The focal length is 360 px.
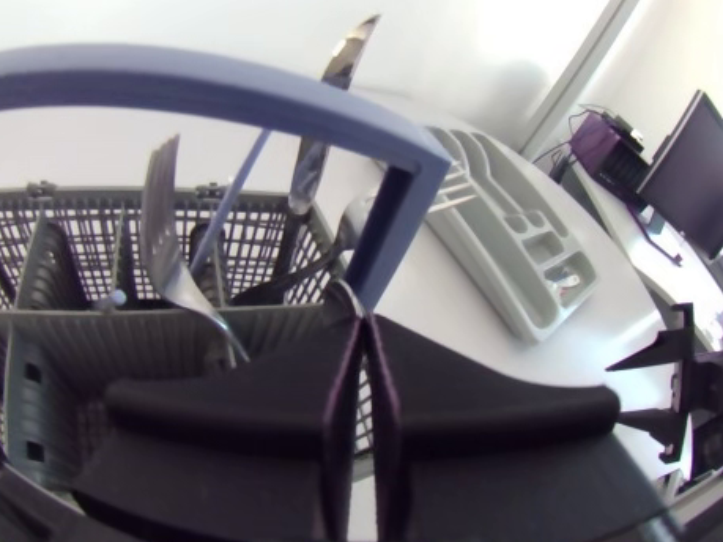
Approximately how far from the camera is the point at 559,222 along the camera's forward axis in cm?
53.8

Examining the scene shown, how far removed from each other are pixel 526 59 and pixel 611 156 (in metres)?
0.48

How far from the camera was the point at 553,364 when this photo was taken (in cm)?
37.2

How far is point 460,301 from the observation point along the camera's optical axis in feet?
1.24

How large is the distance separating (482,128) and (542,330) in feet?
3.06

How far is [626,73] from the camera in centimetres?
142.4

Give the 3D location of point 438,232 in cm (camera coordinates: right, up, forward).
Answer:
(9.5, 4.7, 43.0)

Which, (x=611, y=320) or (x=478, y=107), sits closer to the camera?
(x=611, y=320)

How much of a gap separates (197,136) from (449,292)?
0.35 metres

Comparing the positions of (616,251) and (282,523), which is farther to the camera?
(616,251)

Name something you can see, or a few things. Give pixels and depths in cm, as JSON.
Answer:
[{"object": "knife", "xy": [347, 48], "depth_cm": 15.0}, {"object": "blue handle", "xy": [112, 71], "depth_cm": 4.6}]

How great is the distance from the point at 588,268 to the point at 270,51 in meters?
0.66

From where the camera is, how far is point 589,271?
511 mm

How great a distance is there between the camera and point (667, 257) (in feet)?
3.28

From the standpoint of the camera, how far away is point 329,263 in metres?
0.18

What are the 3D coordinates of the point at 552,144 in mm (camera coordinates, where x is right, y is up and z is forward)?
(802, 517, 1276)

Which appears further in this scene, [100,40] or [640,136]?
[640,136]

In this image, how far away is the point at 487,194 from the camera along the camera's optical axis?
56.9 cm
